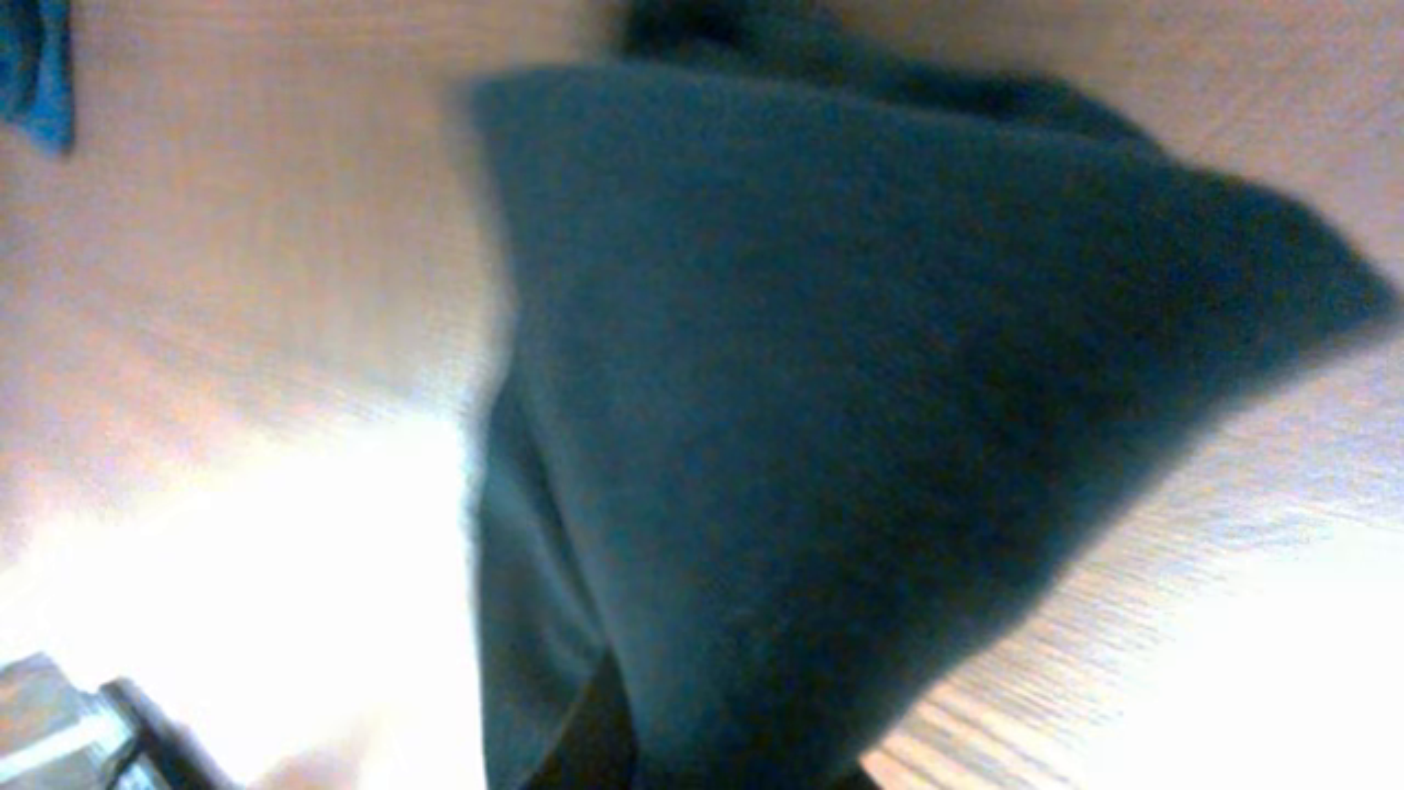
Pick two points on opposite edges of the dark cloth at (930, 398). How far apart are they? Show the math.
Actual size ~ 19.5 cm
Edges: (497, 403), (1247, 396)
Size in pixels = sqrt((1247 - 497)**2 + (403 - 396)**2) = 750 px
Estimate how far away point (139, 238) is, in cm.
38.0
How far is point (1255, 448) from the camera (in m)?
0.127
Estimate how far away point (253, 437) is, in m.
0.347
